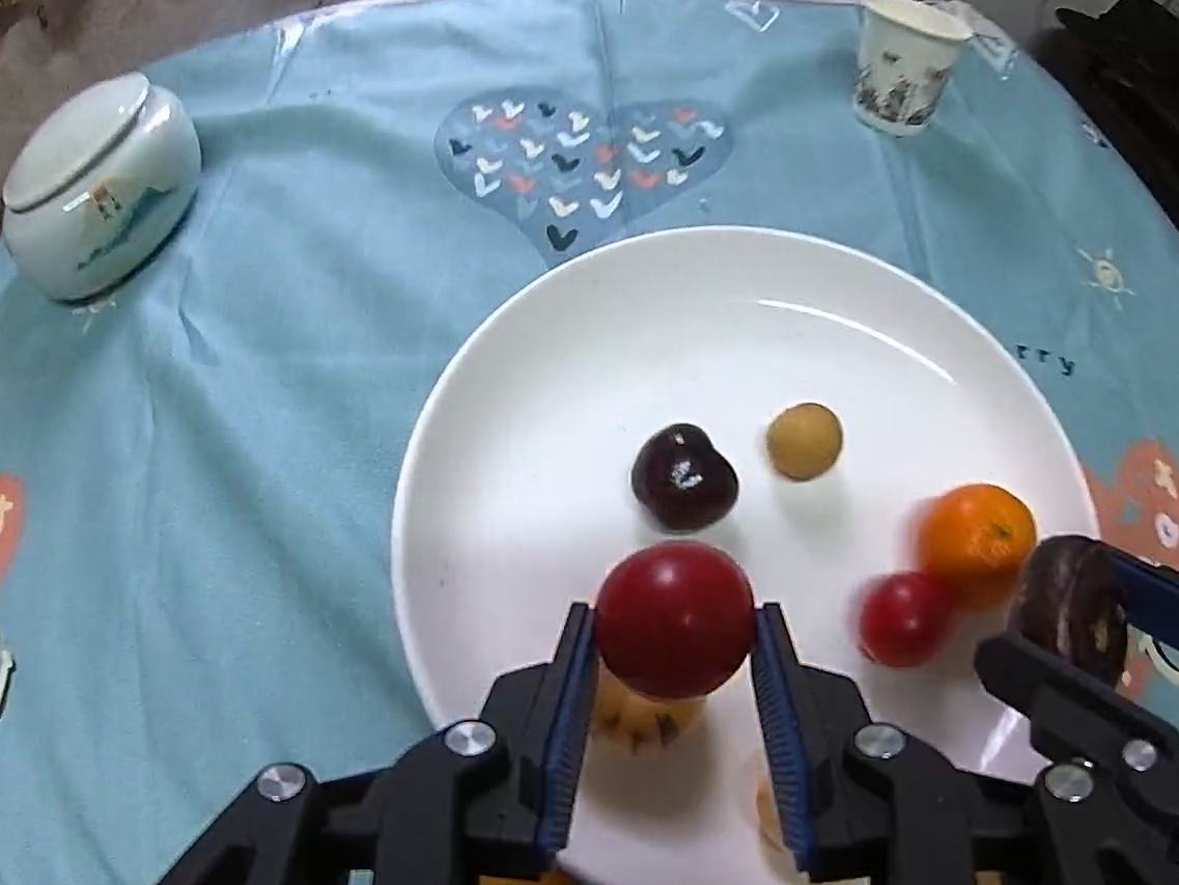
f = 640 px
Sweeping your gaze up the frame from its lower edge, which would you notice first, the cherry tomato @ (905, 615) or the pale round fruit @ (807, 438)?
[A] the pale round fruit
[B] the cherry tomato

[B] the cherry tomato

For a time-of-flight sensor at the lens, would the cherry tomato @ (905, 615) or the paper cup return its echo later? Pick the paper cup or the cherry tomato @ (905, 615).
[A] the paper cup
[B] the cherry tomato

[A] the paper cup

